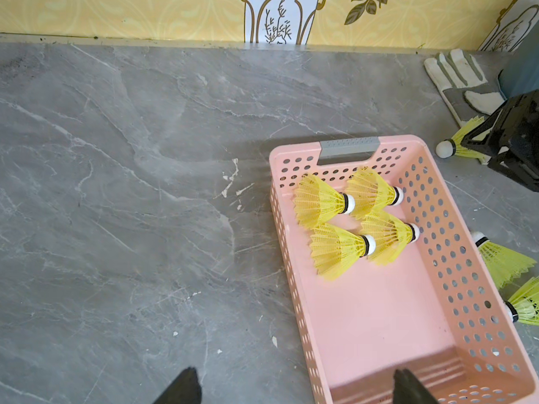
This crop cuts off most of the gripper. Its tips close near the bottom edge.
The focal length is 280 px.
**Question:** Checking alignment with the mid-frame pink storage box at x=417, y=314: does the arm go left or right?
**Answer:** right

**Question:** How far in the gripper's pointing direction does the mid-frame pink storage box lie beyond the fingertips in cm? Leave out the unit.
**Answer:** 21.1

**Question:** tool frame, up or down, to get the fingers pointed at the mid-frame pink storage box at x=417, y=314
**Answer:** down

